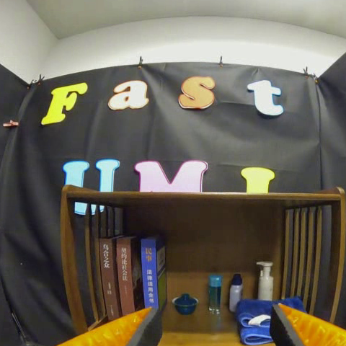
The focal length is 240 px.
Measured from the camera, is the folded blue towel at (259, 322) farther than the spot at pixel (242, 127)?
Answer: no
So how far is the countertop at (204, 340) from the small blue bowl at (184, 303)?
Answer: around 159mm
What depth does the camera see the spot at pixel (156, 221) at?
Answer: around 736mm
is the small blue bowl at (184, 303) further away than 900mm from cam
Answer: no
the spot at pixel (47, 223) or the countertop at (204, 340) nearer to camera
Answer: the countertop at (204, 340)
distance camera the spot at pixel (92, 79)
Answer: around 1361mm
